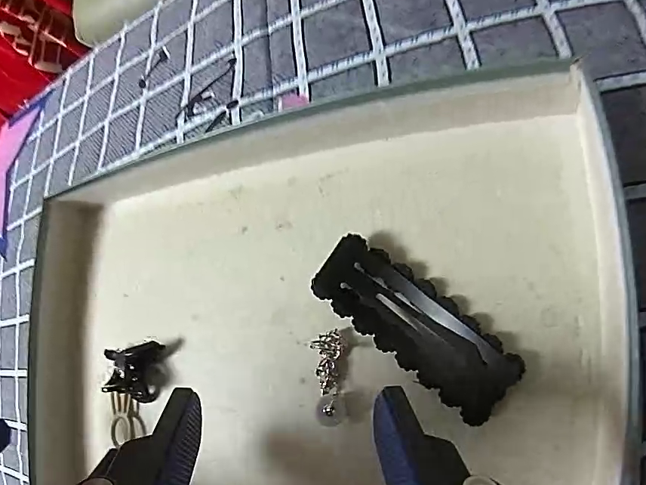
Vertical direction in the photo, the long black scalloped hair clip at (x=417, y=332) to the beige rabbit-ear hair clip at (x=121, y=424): down.
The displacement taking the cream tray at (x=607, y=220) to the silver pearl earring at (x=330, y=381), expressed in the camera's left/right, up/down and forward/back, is 7.9 cm to the left, 5.6 cm down and 5.9 cm forward.
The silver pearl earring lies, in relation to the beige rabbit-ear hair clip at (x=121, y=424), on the right side of it in the image.
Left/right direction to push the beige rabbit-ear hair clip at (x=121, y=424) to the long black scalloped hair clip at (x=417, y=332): right.
